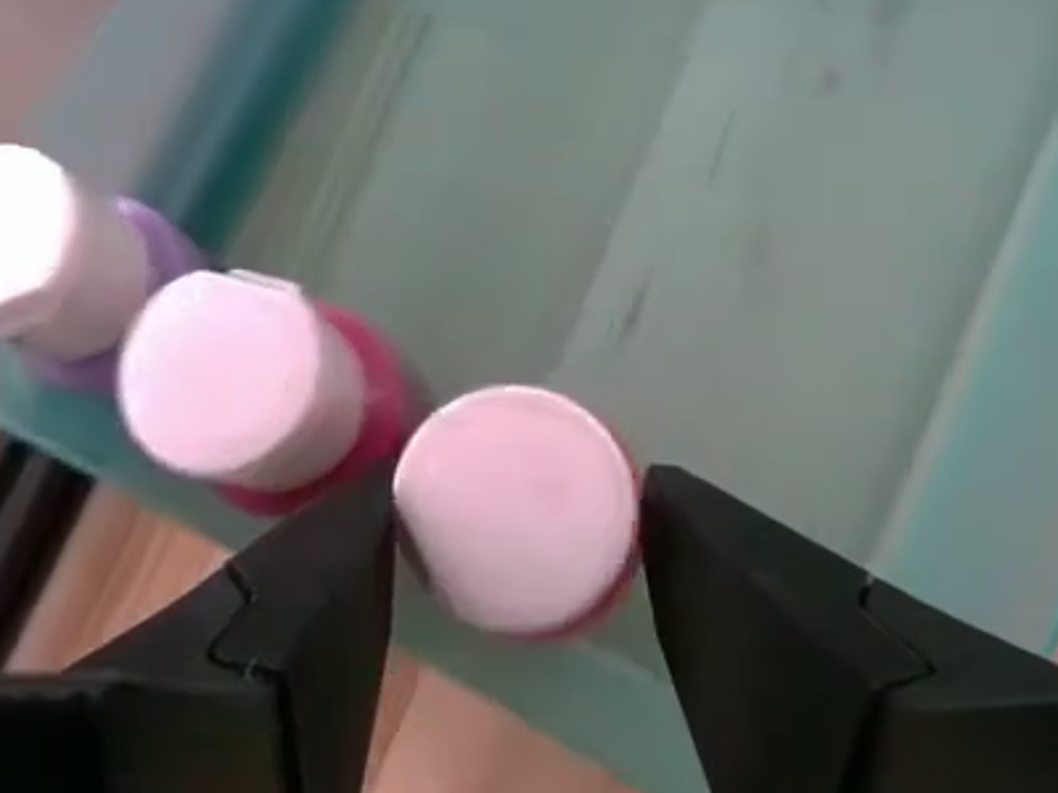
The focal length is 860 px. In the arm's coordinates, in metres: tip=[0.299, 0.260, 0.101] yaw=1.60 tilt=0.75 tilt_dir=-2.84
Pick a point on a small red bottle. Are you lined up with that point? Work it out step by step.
Small red bottle: at (509, 508)
Where the gripper would land if lowered straight down: (526, 518)
Gap right in the image ~ 0.001 m
Gap up in the image ~ -0.002 m
Image right, in the arm's axes = (cos(yaw), sin(yaw)) = (cos(1.60), sin(1.60)) = (-0.029, 1.000)
Image up, in the arm's axes = (-sin(yaw), cos(yaw)) = (-1.000, -0.029)
Move = gap right * image right + gap up * image up = 0.001 * (-0.029, 1.000) + (-0.002) * (-1.000, -0.029) = (0.002, 0.001) m
Target = tip + move = (0.299, 0.260) + (0.002, 0.001) = (0.301, 0.261) m
Length of the move = sqrt(0.002**2 + 0.001**2) = 0.002 m
Lined up (within 0.02 m)? 0.002 < 0.02, so yes
